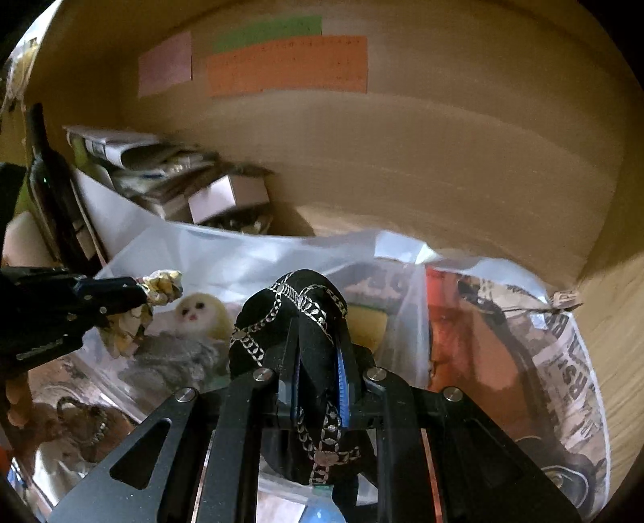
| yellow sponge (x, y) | (366, 320) |
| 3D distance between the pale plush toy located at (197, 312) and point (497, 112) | 317 mm |
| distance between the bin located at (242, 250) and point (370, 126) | 180 mm |
